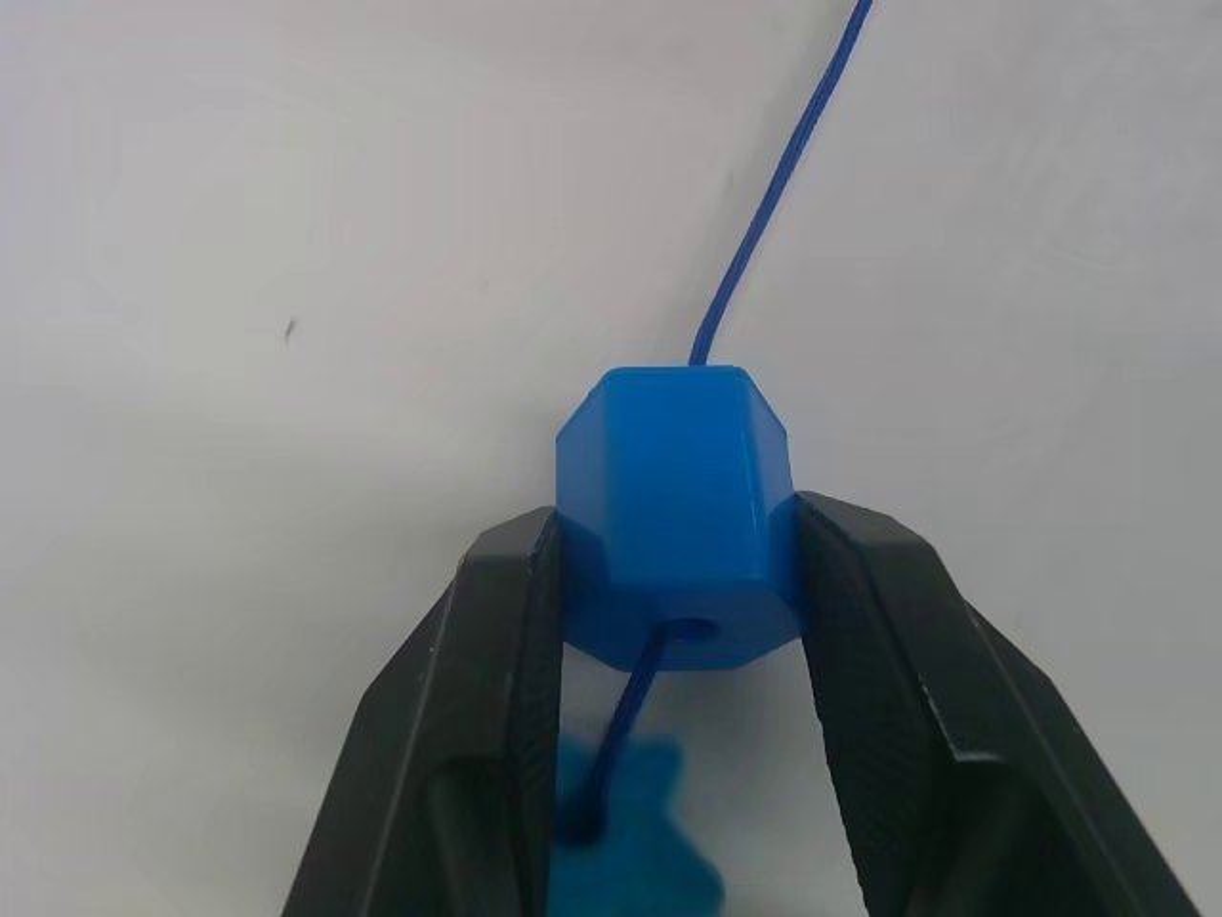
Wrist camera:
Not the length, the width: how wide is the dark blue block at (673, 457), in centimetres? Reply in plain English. Side to side, the width of the dark blue block at (673, 457) is about 2.8 cm.
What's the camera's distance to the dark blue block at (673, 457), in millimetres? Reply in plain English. The estimated depth of the dark blue block at (673, 457) from the camera is 90 mm.
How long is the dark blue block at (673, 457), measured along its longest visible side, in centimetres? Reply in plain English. The overall length of the dark blue block at (673, 457) works out to 3.9 cm.
